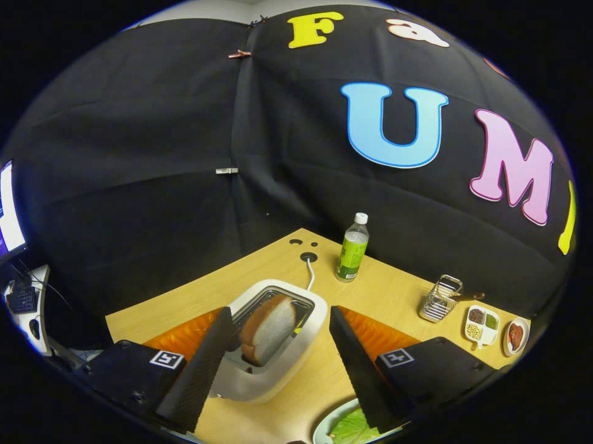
Of the green bottle at <352, 247> and the white toaster at <270, 376>, nearest the camera position is the white toaster.
The wooden table at <378, 290> has a depth from the camera of 19 inches.
Looking through the camera, the surface at <289, 341> is about 8 inches away.
